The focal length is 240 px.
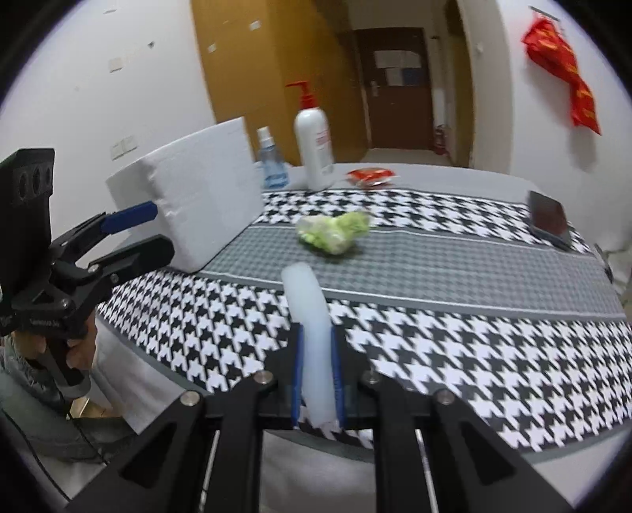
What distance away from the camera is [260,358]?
178 mm

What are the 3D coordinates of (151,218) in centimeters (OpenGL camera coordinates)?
(-15.5, 4.7, -18.5)

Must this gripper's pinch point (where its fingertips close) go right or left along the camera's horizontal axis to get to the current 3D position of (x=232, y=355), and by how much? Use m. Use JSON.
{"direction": "left", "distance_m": 0.071}

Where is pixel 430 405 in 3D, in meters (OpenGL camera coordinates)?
(0.036, -0.043, -0.062)

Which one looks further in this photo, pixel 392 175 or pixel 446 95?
pixel 446 95

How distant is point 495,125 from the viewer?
0.960 metres

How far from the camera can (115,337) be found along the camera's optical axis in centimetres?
21.5

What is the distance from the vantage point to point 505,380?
11.9 cm

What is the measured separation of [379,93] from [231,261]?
3806 mm

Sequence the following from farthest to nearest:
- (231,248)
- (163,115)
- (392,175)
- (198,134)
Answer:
(163,115), (392,175), (231,248), (198,134)

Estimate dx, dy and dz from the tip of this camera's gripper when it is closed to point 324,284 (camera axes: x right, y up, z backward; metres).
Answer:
(0.006, 0.021, -0.102)

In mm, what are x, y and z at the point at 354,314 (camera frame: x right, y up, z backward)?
(32, -38, -197)

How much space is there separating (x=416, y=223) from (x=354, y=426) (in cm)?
27.0

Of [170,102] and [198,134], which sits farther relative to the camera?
[170,102]

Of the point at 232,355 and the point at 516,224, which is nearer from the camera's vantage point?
the point at 232,355

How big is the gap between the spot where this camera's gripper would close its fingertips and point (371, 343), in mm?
62

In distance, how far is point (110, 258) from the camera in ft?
0.304

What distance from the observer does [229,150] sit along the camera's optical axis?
11.26 inches

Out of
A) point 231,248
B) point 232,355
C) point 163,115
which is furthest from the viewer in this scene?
point 163,115

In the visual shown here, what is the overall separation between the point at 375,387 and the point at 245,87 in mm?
1700

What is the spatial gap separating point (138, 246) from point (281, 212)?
283 millimetres

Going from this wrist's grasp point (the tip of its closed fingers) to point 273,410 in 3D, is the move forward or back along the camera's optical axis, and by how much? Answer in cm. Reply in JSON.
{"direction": "back", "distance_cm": 6.5}

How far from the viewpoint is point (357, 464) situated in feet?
0.348

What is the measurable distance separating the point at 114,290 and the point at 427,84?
397.6 cm

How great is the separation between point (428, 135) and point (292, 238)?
3.777 meters

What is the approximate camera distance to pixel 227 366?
17.5cm

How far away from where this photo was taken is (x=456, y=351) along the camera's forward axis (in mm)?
150
